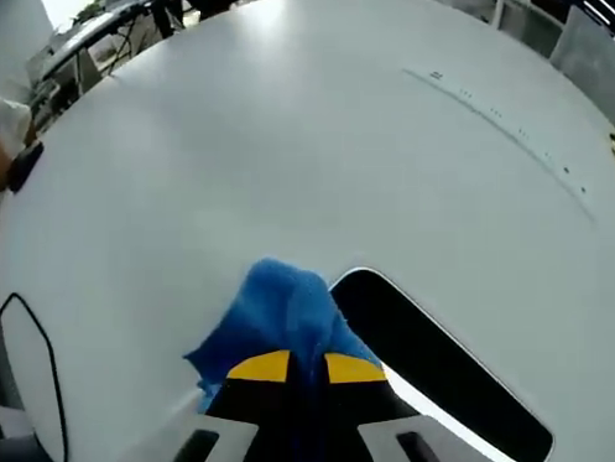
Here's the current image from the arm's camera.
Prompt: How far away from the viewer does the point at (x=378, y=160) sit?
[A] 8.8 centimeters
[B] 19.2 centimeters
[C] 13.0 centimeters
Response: B

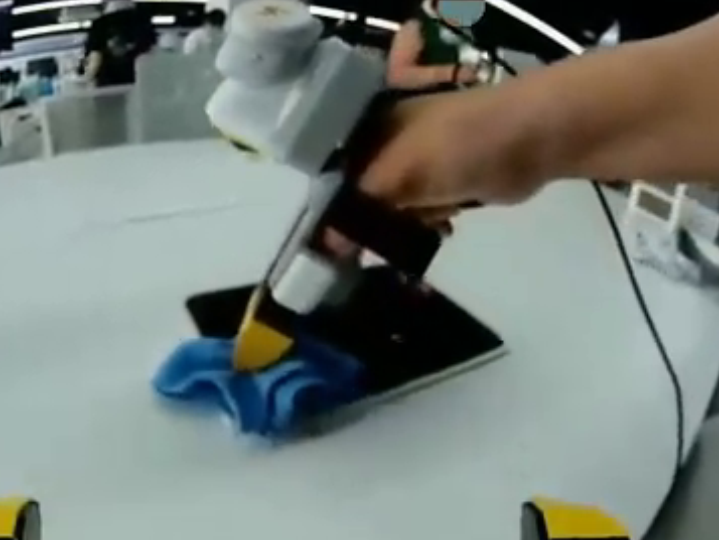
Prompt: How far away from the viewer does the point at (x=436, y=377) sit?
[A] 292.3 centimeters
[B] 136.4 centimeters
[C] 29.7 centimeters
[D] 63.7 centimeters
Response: C

